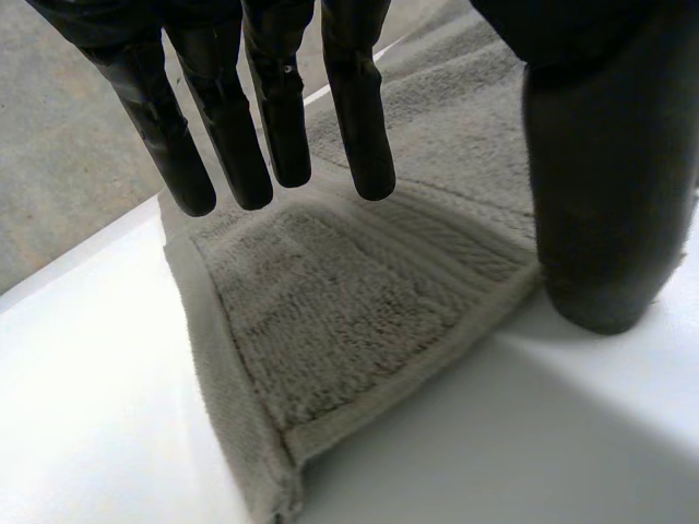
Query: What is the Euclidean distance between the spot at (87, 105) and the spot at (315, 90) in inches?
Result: 11.4
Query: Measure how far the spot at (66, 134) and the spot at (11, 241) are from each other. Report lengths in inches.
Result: 5.7
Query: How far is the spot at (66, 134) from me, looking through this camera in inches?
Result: 19.7
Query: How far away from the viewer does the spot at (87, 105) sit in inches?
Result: 19.8
